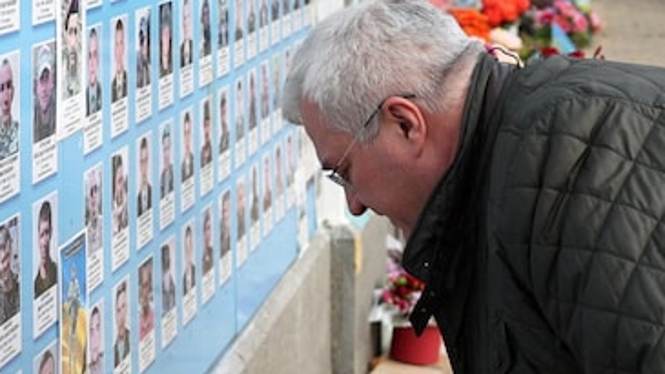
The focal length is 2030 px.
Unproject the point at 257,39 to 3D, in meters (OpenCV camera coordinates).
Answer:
(-0.20, -0.39, 5.42)

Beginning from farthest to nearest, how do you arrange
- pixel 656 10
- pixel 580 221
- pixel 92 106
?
1. pixel 656 10
2. pixel 92 106
3. pixel 580 221

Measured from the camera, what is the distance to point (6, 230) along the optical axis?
3.12 metres

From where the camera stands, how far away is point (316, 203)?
6.60m

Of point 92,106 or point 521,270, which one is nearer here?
point 521,270

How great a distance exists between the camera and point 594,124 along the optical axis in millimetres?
2429

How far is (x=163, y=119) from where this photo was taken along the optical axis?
4302mm

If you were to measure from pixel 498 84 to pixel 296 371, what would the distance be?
336cm

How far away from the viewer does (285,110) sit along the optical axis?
109 inches

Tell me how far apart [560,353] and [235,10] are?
273 cm

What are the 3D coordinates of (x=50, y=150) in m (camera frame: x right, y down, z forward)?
(-0.47, -0.06, 3.36)

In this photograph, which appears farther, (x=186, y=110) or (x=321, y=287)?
(x=321, y=287)

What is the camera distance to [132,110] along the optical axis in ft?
13.2

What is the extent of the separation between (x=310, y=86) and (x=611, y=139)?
432 millimetres

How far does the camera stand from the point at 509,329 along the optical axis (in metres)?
2.52

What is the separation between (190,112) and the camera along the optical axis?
4585mm

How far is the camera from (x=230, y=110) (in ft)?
16.7

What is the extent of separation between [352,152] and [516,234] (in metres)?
0.28

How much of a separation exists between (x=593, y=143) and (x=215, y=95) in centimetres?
254

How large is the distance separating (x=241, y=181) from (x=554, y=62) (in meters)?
2.64

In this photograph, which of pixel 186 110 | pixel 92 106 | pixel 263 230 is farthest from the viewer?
pixel 263 230

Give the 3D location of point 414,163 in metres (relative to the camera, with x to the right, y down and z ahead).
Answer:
(0.11, -0.03, 2.62)

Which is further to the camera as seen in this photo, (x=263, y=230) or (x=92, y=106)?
(x=263, y=230)
